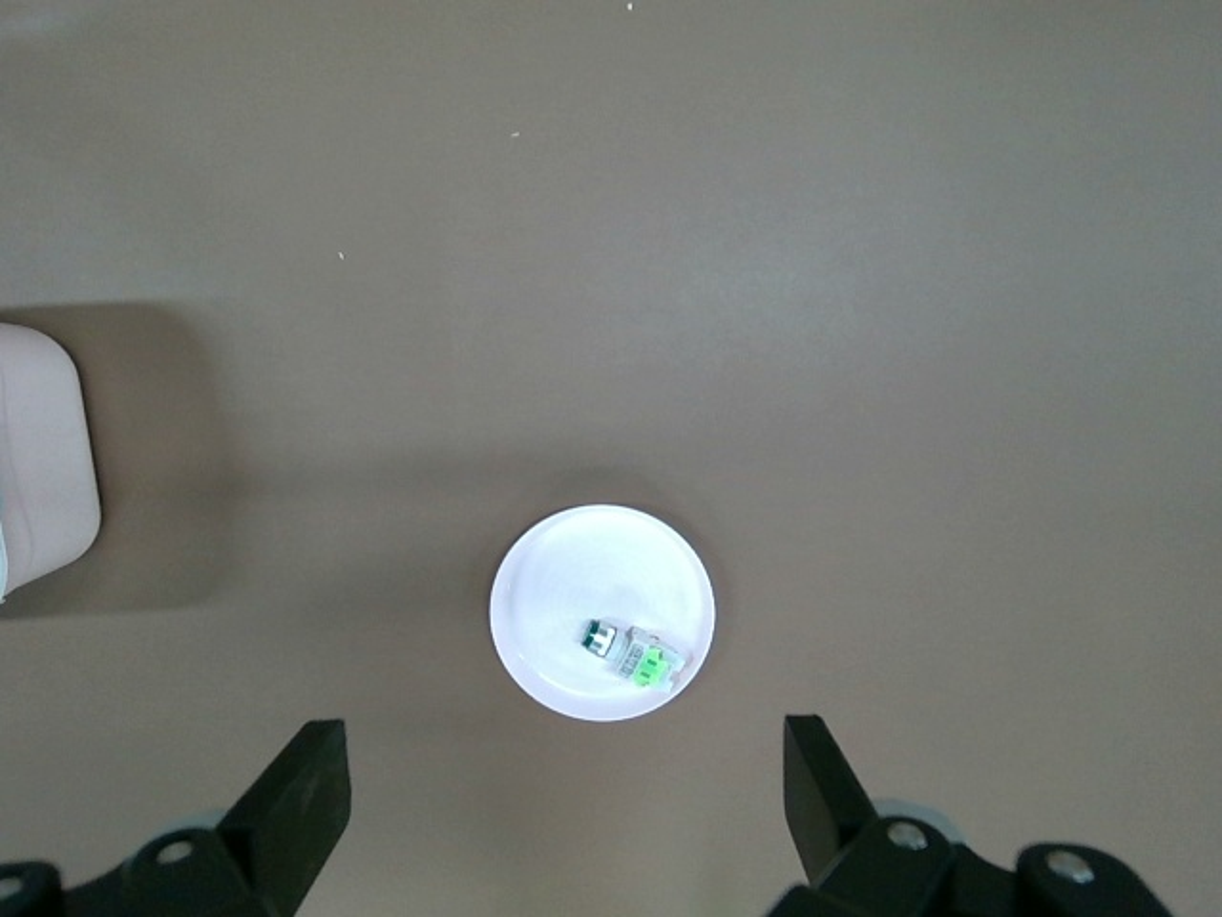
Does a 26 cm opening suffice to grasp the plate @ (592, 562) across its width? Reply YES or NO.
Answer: YES.
